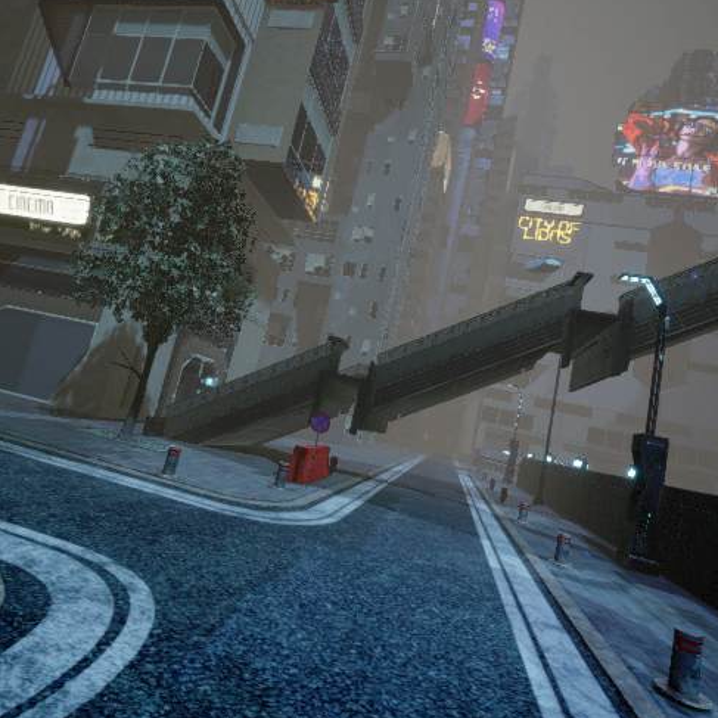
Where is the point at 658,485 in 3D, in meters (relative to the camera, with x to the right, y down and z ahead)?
(6.71, 2.83, 10.78)

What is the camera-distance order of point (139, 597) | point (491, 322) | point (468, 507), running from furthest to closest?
point (468, 507), point (491, 322), point (139, 597)

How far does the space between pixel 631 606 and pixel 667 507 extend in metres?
4.68

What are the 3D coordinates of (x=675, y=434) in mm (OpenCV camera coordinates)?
(48914, 11509, 73947)

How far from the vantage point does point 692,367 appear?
72.5 m

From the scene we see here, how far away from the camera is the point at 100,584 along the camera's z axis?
164 inches

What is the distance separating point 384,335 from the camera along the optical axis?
1481 inches

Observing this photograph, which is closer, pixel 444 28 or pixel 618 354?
pixel 618 354

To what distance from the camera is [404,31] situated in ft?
121

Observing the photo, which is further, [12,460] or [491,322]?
[491,322]

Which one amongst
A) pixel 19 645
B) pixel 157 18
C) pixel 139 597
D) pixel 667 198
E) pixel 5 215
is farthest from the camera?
pixel 667 198

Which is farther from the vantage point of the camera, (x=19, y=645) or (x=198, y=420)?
(x=198, y=420)

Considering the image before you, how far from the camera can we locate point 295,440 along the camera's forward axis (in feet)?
91.6

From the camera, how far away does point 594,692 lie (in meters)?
4.37

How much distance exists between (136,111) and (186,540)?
733 inches

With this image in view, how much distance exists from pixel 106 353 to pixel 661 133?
9396 cm

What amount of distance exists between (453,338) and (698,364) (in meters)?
75.8

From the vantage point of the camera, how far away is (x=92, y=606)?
3.76 metres

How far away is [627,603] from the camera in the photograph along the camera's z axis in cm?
770

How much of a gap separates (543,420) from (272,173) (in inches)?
2567

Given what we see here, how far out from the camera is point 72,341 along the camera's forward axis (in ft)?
56.8

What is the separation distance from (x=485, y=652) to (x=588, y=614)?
291 centimetres

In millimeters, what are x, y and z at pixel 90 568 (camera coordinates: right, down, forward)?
(-2515, 1955, 4438)
